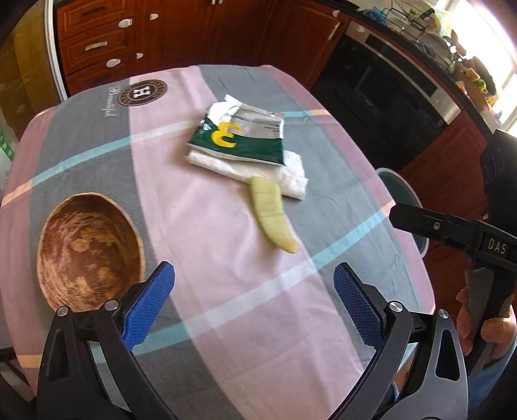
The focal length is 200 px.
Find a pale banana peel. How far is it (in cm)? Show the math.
Position in the image: (271, 212)
Edge pixels: (259, 177), (283, 250)
Size in the image = √((283 − 259)² + (250 − 177)²) = 77 px
True size ≈ 7.7 cm
Distance from the camera = focal length × true size / size in the image = 200 × 7.7 / 77 = 20.0 cm
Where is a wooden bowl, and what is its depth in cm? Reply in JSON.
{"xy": [88, 251], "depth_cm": 12.7}
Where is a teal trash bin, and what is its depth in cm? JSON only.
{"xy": [403, 194], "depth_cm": 42.5}
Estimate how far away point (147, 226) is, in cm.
16.1
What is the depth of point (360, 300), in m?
0.07
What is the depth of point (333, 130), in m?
0.31
